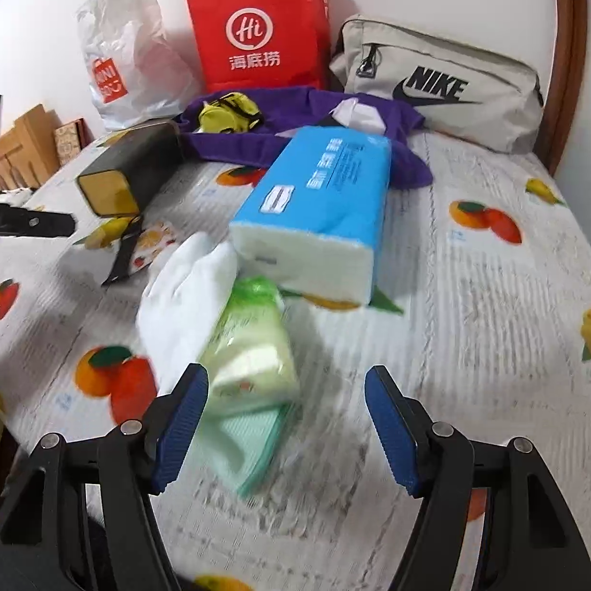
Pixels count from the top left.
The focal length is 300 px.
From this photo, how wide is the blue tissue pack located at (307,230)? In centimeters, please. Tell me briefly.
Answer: Around 8.6 centimetres across.
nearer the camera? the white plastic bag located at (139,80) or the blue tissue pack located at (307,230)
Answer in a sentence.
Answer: The blue tissue pack sits closer.
